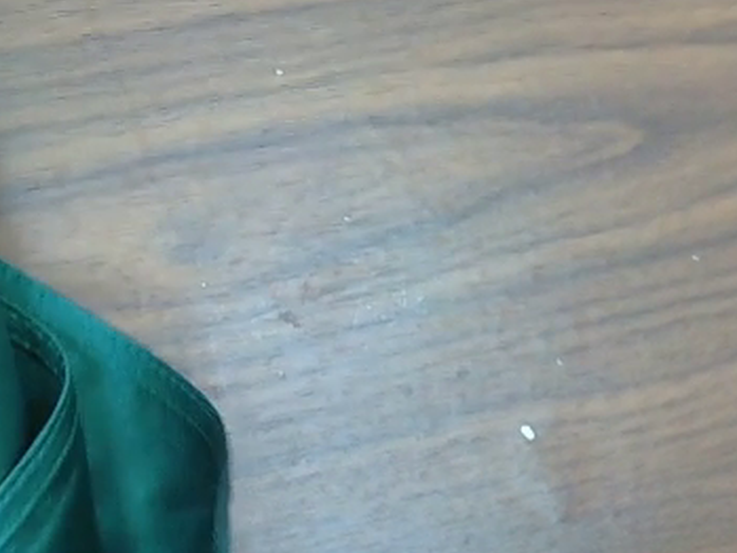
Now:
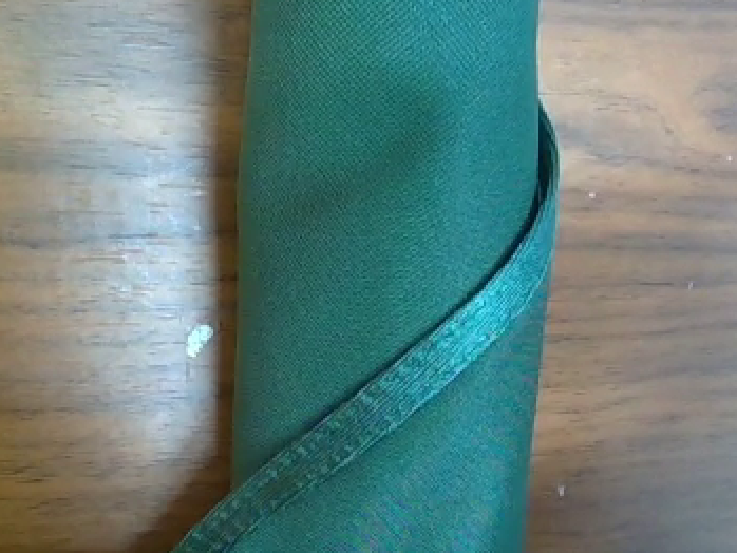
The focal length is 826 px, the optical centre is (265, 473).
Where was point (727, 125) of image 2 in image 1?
[190, 258]
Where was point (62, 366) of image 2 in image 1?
out of view
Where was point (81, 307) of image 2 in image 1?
out of view
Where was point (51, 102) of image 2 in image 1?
out of view
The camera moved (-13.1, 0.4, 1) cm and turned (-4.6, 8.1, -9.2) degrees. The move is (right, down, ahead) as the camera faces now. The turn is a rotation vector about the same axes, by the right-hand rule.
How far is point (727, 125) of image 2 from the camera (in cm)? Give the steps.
In image 1: (190, 258)
Lens distortion: small
Corrected for the turn = (190, 258) rotated by (4.6, -8.1, 9.2) degrees = (110, 161)
Disparity in x = 110 − 727 = -617 px
Pixels from centre = 110 − 265 = -155 px
Depth = (focal length × move right − pixels from centre × move ahead) / disparity = (826 × (-13.1) − (-155) × 1) / (-617) = (-10820.6 − (-155)) / (-617) = -10665.6 / (-617) = 17.3 cm
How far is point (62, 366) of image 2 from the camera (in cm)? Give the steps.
In image 1: out of view, so can't triangulate
Depth by eye ≈ 14.4 cm
